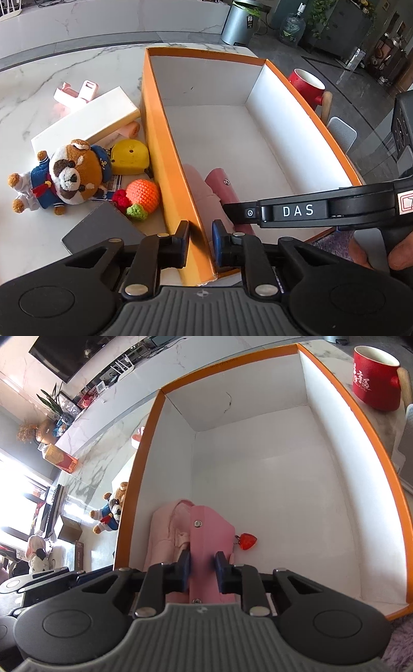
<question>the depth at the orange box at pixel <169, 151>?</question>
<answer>0.175 metres</answer>
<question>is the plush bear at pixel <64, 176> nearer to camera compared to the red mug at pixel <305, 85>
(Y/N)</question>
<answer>Y</answer>
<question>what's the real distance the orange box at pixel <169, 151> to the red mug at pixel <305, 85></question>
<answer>0.347 metres</answer>
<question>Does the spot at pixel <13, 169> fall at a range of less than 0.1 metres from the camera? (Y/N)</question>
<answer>N</answer>
